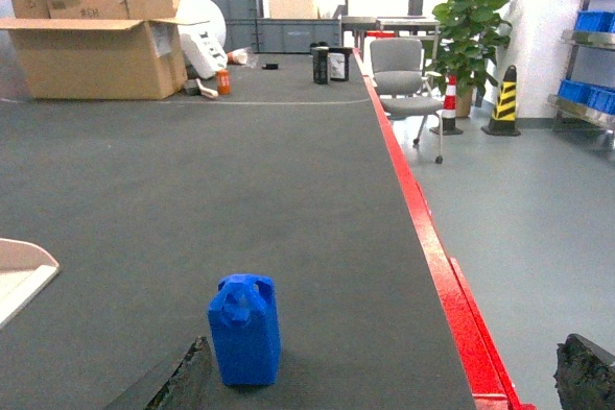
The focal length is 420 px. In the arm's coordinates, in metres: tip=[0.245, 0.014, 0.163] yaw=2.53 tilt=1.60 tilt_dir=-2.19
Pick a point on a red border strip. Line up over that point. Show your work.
Red border strip: at (449, 287)
Spot straight below the gripper: below the image
Error right in the image: about 0.112 m
Error up in the image: about 0.328 m
Image right, in the arm's axes = (cos(yaw), sin(yaw)) = (cos(2.53), sin(2.53)) = (-0.819, 0.574)
Image up, in the arm's axes = (-sin(yaw), cos(yaw)) = (-0.574, -0.819)
Move = error right * image right + error up * image up = 0.112 * (-0.819, 0.574) + 0.328 * (-0.574, -0.819) = (-0.280, -0.204) m
Target = tip + move = (0.245, 0.014) + (-0.280, -0.204) = (-0.035, -0.190) m
Distance to move = sqrt((-0.280)^2 + (-0.204)^2) = 0.346 m
Lined up to begin with (within 0.02 m)? 0.346 >= 0.02, so no
